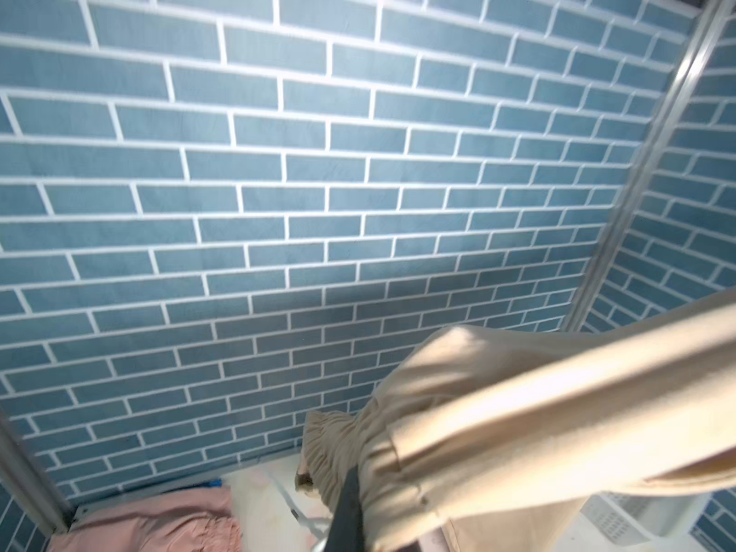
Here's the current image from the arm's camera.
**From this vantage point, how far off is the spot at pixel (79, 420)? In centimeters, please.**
46.9 centimeters

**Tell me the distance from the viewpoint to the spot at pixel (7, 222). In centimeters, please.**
34.4 centimeters

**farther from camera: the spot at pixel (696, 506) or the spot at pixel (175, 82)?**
The spot at pixel (696, 506)

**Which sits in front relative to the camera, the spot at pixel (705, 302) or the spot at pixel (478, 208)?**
The spot at pixel (705, 302)

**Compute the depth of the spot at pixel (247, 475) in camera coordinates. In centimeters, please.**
63.0 centimeters

